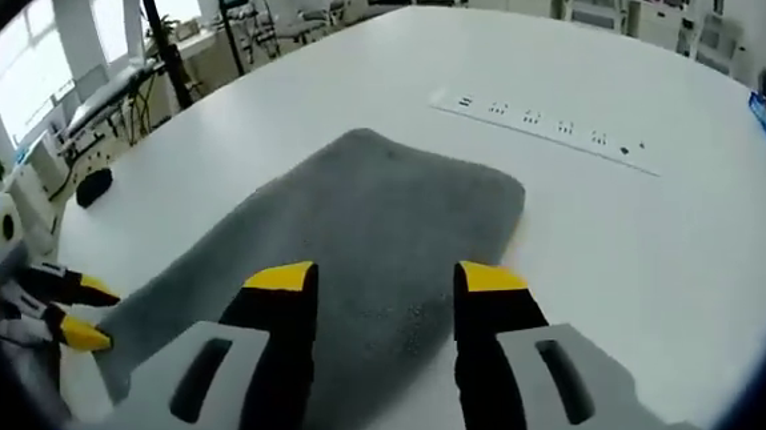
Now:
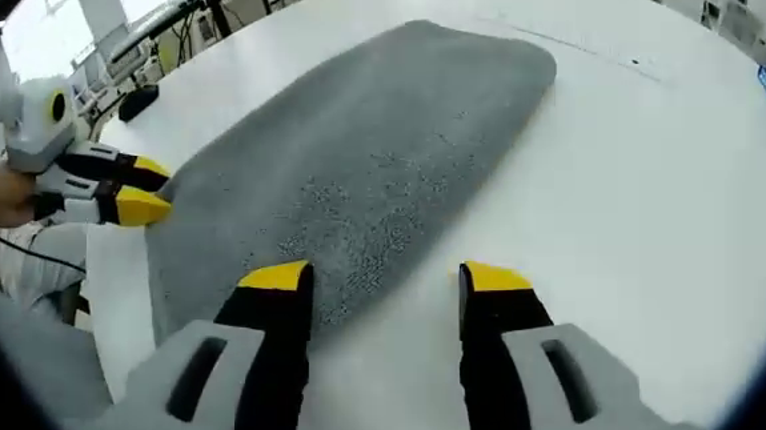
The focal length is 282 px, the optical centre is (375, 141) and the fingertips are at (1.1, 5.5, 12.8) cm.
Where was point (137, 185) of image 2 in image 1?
[86, 303]
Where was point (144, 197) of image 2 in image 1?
[84, 330]
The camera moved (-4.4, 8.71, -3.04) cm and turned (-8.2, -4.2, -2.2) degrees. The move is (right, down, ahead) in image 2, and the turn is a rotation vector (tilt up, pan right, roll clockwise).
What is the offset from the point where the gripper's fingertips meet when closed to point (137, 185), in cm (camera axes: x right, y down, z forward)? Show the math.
Same point in image 1: (86, 303)
Lens distortion: too large to triangulate
Estimated depth ~ 18.4 cm
Right of the camera ~ -21.5 cm
Down from the camera ~ 4.1 cm
Offset = (right, down, depth) - fingertips = (-21.5, 4.1, 18.4) - (1.1, 5.5, 12.8) = (-22.6, -1.4, 5.6) cm
Between the fingers? no
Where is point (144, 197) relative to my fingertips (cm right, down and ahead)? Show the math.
Same point in image 1: (84, 330)
Lens distortion: too large to triangulate
Estimated depth ~ 15.2 cm
Right of the camera ~ -17.0 cm
Down from the camera ~ 4.2 cm
Offset = (right, down, depth) - fingertips = (-17.0, 4.2, 15.2) - (1.1, 5.5, 12.8) = (-18.1, -1.3, 2.4) cm
Between the fingers? no
